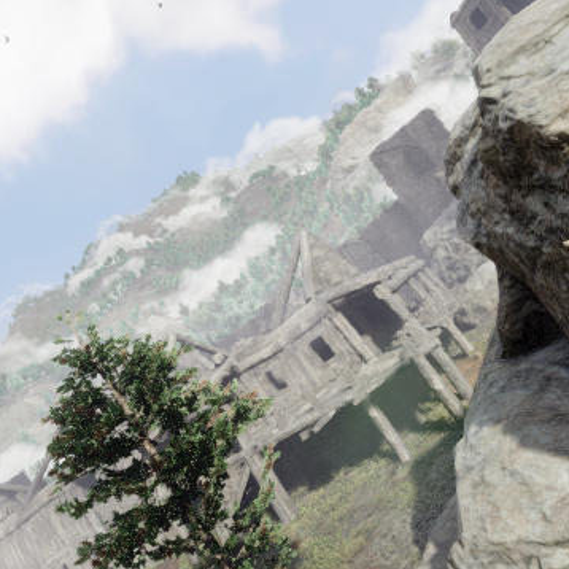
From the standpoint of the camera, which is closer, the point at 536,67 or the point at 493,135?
the point at 536,67

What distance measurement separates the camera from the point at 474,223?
20.4ft

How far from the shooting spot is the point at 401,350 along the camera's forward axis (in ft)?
59.5

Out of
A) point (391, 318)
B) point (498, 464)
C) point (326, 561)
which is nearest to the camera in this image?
point (498, 464)

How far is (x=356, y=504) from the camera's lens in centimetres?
1564

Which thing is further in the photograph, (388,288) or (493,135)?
(388,288)

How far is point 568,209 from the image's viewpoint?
4.15 m

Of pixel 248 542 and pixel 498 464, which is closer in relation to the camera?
pixel 498 464

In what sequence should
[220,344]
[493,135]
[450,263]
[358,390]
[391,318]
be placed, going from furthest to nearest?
[220,344]
[450,263]
[391,318]
[358,390]
[493,135]

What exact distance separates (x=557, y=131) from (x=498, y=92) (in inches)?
35.4

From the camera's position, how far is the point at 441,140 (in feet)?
134

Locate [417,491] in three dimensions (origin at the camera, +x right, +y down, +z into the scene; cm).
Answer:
(334, 532, 1371)

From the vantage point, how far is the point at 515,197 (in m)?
4.97

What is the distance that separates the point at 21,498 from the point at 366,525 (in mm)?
23658

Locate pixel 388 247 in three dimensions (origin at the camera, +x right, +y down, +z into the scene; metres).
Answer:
(8.92, -3.37, 45.63)

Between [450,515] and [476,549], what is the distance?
5.49 m

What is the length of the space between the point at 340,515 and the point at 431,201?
103ft

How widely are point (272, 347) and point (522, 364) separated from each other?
1381 centimetres

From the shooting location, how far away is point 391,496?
14358 mm

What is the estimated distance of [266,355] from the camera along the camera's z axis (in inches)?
794

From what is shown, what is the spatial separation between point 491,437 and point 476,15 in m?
30.9

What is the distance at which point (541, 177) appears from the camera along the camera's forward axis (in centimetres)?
443

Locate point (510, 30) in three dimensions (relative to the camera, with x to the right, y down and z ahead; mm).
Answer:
(2074, -2360, 4837)
